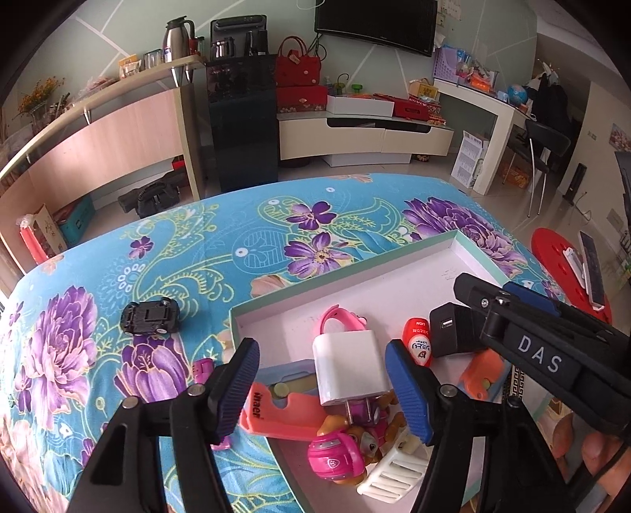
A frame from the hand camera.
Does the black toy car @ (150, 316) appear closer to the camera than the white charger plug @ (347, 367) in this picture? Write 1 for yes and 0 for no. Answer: 0
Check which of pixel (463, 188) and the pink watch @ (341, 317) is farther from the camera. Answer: Pixel (463, 188).
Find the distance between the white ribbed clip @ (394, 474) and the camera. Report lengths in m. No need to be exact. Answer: 0.10 m.
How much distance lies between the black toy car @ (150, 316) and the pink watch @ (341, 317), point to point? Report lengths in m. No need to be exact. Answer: 0.18 m.
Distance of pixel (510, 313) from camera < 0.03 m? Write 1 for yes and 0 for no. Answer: 0
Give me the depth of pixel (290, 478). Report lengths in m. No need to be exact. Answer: 0.12 m.
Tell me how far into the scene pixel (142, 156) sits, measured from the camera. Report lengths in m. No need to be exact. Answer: 0.93 m.
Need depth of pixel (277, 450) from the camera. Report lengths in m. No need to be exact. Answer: 0.13 m.
